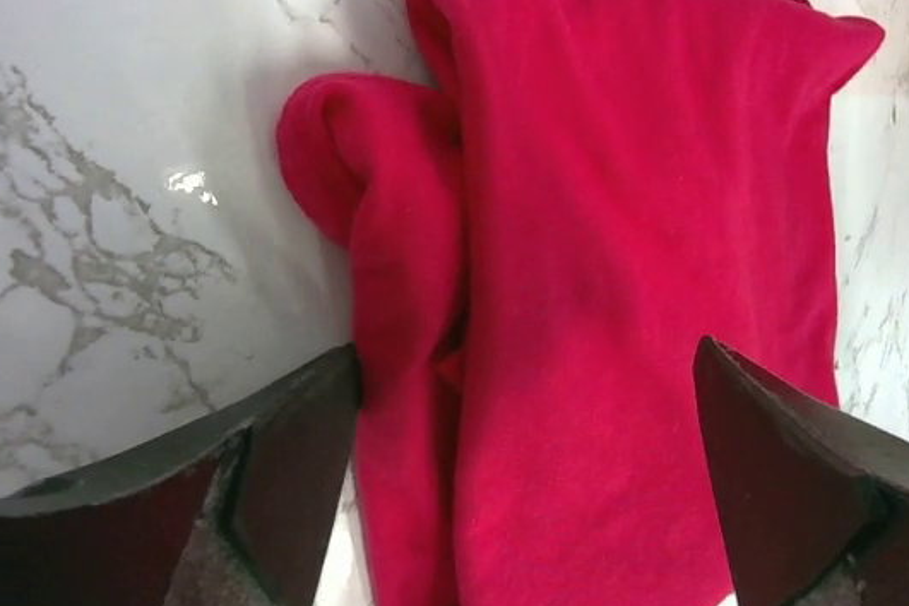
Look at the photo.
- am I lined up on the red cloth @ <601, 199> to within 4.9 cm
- Yes.
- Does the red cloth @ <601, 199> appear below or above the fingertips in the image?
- Above.
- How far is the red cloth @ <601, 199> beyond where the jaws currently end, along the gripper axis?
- Approx. 3.3 cm.
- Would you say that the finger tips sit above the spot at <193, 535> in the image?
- Yes.
